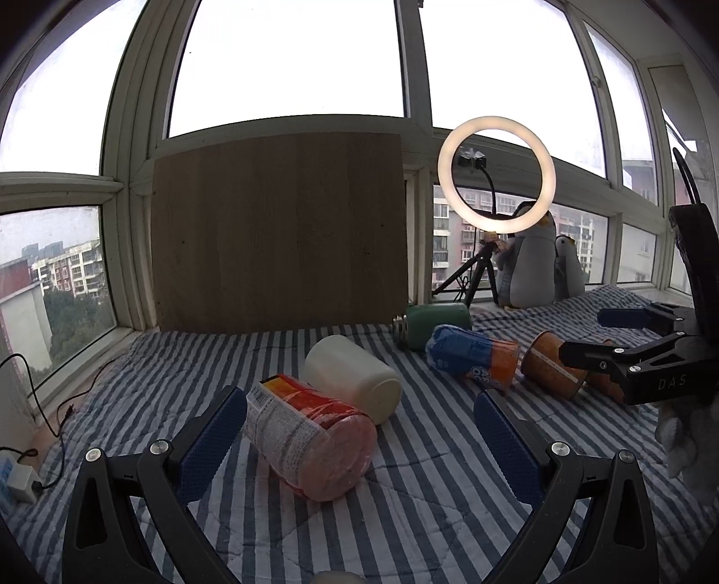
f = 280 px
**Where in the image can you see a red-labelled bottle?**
(310, 436)

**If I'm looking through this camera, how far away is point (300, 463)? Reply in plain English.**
The depth is 15.8 cm.

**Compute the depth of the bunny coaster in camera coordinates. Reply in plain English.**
I'd need a view that shows the bunny coaster, and this one doesn't.

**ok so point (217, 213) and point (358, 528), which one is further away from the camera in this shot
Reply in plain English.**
It would be point (217, 213).

